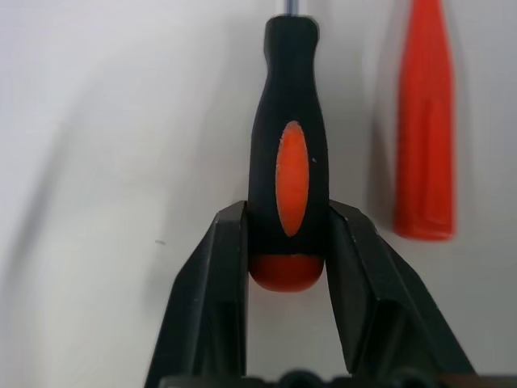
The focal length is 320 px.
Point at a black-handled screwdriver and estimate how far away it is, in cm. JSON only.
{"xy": [289, 162], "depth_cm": 8.4}
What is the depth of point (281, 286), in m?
0.083
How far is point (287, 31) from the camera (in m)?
0.094
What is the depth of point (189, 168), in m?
0.111
